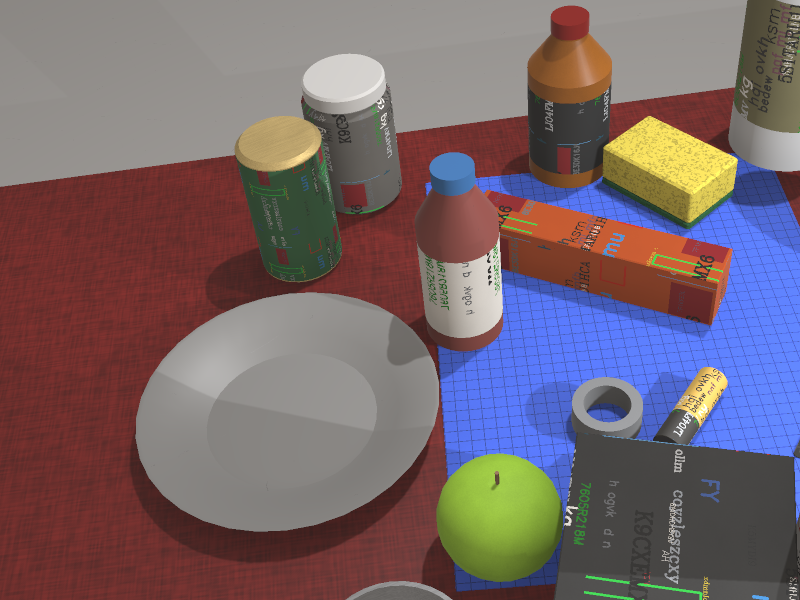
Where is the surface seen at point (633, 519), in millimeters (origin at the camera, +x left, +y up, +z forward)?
(-128, -120, 594)

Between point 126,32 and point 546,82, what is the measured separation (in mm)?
2357

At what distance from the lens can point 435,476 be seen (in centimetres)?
73.1

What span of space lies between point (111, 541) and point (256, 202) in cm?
26.9

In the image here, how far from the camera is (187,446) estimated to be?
759 mm

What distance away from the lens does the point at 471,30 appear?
2.812m

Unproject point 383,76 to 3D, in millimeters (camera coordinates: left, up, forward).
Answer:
(13, 178, 864)

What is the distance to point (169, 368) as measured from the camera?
79.8 centimetres

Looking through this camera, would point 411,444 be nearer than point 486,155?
Yes

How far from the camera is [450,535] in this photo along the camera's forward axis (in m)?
0.639

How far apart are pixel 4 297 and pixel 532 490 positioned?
1.635ft

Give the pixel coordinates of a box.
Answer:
(612, 258)

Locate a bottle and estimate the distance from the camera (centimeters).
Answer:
(459, 257), 74.0 centimeters

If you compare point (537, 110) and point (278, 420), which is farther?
point (537, 110)

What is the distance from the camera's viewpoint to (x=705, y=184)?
0.856 m

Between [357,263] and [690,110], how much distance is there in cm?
34.6

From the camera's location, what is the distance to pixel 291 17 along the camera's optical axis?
294.9 cm

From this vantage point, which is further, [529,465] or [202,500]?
[202,500]

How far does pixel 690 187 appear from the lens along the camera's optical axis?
85.2cm
